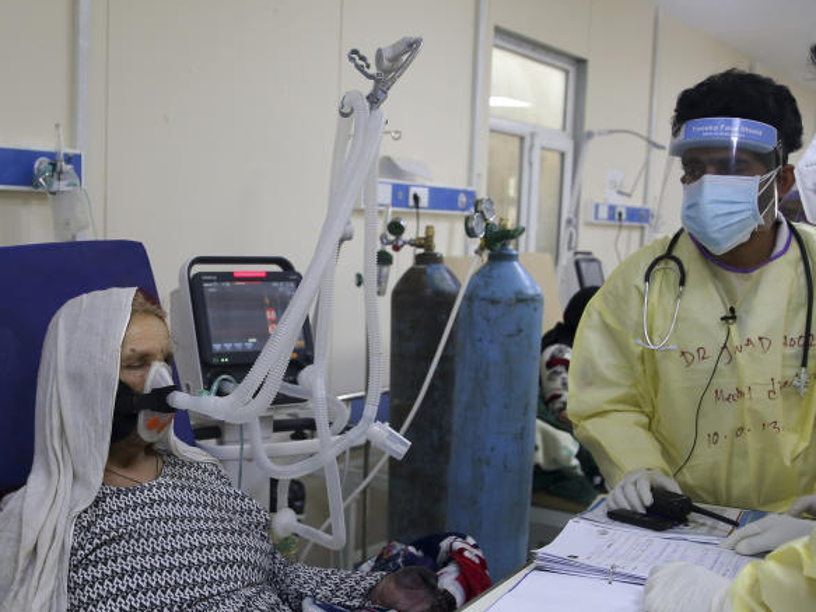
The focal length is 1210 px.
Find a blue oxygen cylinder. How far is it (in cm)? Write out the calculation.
Pixel: (494, 411)
Edges: (491, 579), (500, 245)
Size in the image = sqrt((500 - 491)^2 + (579 - 245)^2) = 334 px
Physical size ≈ 79.0 cm
Distance from the camera = focal length * physical size / size in the image = 1210 * 79.0 / 334 = 286.2 cm
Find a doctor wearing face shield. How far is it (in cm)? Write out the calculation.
Pixel: (732, 327)
Edges: (711, 499), (757, 79)
Size in the image = sqrt((757 - 711)^2 + (499 - 79)^2) = 423 px
Physical size ≈ 73.4 cm
Distance from the camera = focal length * physical size / size in the image = 1210 * 73.4 / 423 = 210.0 cm
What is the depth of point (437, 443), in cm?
307.0
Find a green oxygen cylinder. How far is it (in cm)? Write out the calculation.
Pixel: (437, 406)
Edges: (414, 538), (428, 233)
Size in the image = sqrt((428 - 414)^2 + (538 - 233)^2) = 305 px
Physical size ≈ 77.4 cm
Distance from the camera = focal length * physical size / size in the image = 1210 * 77.4 / 305 = 307.1 cm
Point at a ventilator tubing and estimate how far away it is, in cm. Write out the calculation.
Pixel: (291, 322)
Edges: (296, 532), (363, 95)
Size in the image = sqrt((363 - 296)^2 + (532 - 95)^2) = 442 px
Physical size ≈ 70.1 cm
Distance from the camera = focal length * physical size / size in the image = 1210 * 70.1 / 442 = 191.9 cm
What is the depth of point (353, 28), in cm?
352.1
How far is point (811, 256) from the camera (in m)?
2.07
